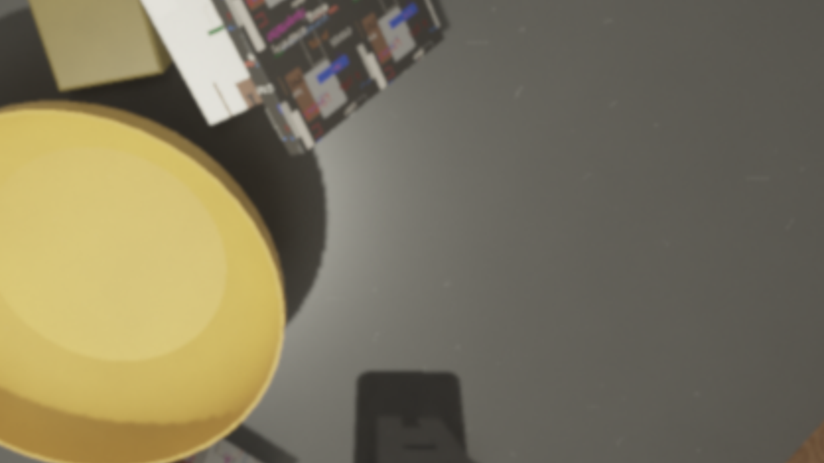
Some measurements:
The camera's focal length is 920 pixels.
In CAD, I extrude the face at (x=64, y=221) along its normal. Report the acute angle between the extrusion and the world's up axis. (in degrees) 0 degrees.
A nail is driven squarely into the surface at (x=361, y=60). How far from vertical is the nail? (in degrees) 50 degrees.
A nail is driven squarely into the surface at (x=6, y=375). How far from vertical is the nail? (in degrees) 45 degrees.
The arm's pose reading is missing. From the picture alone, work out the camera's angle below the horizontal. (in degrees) 63 degrees.
